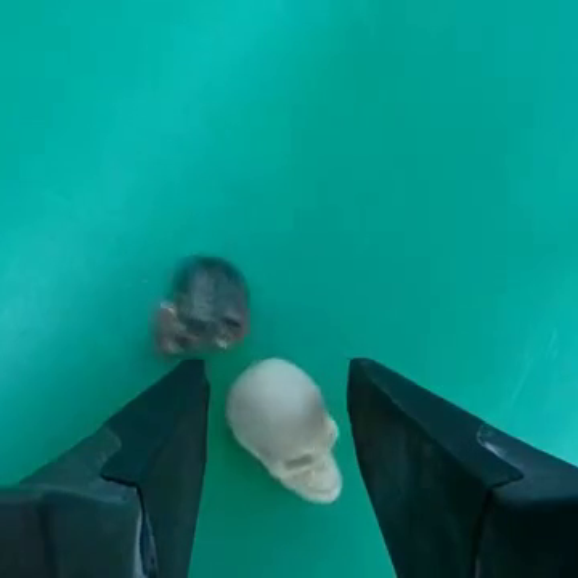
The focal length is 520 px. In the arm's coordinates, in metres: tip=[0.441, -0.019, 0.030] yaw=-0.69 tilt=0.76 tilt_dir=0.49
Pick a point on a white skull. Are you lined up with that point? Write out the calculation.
White skull: at (284, 429)
Going straight down, the gripper lands at: (277, 385)
Gap right in the picture ≈ 0.000 m
Gap up in the picture ≈ -0.010 m
Picture right, in the arm's axes = (cos(yaw), sin(yaw)) = (cos(-0.69), sin(-0.69)) = (0.771, -0.637)
Picture up, in the arm's axes = (-sin(yaw), cos(yaw)) = (0.637, 0.771)
Move = gap right × picture right + gap up × picture up = 0.000 × (0.771, -0.637) + (-0.010) × (0.637, 0.771) = (-0.006, -0.008) m
Goal = tip + move = (0.441, -0.019) + (-0.006, -0.008) = (0.435, -0.027) m
Length of the move = √((-0.006)² + (-0.008)²) = 0.010 m
Lined up (within 0.02 m)? 0.010 < 0.02, so yes
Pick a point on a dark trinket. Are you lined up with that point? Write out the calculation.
Dark trinket: at (204, 305)
Going straight down, the gripper lands at: (277, 385)
Gap right in the picture ≈ -0.016 m
Gap up in the picture ≈ 0.016 m
Picture right, in the arm's axes = (cos(yaw), sin(yaw)) = (cos(-0.69), sin(-0.69)) = (0.771, -0.637)
Picture up, in the arm's axes = (-sin(yaw), cos(yaw)) = (0.637, 0.771)
Move = gap right × picture right + gap up × picture up = -0.016 × (0.771, -0.637) + 0.016 × (0.637, 0.771) = (-0.002, 0.023) m
Goal = tip + move = (0.441, -0.019) + (-0.002, 0.023) = (0.439, 0.004) m
Length of the move = √((-0.002)² + 0.023²) = 0.023 m
Lined up (within 0.02 m)? 0.023 ≥ 0.02, so no
